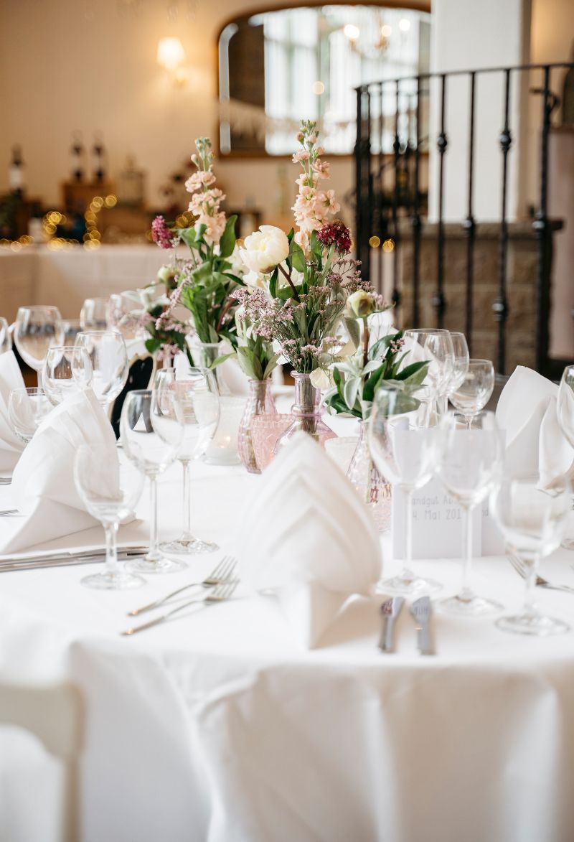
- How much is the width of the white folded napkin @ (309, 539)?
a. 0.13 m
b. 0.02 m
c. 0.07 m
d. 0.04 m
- a
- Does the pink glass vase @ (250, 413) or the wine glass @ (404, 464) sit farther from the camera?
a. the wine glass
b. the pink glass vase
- b
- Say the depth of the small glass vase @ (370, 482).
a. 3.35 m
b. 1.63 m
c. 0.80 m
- b
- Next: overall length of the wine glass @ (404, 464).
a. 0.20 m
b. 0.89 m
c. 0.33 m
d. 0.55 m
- a
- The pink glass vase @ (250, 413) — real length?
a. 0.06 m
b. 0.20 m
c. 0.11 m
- c
